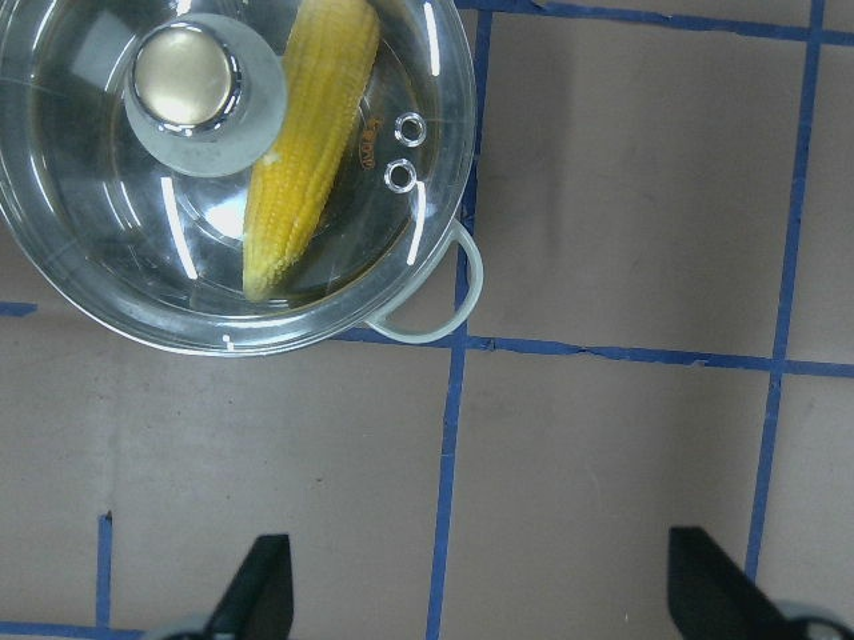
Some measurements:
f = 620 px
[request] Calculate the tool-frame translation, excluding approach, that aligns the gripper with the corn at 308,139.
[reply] 80 mm left, 139 mm up
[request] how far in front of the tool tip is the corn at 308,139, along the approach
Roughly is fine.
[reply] roughly 195 mm
